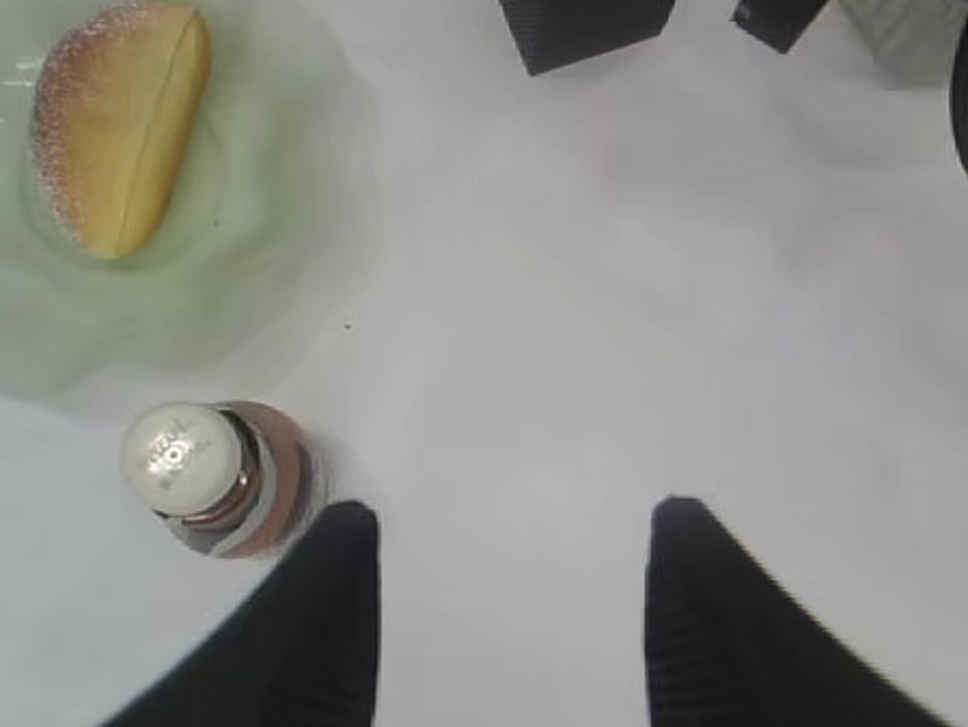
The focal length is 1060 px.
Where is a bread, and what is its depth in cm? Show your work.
Position in the image: (121, 83)
Edges: (75, 239), (146, 4)
Apparent span = √((146 - 75)² + (239 - 4)²) = 245 px
Real span ≈ 10.5 cm
Depth = focal length × real span / apparent span = 1060 × 10.5 / 245 = 45.4 cm
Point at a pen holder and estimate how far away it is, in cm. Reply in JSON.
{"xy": [576, 3], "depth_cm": 45.8}
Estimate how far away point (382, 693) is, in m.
0.446
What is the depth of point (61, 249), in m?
0.479
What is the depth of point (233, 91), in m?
0.495
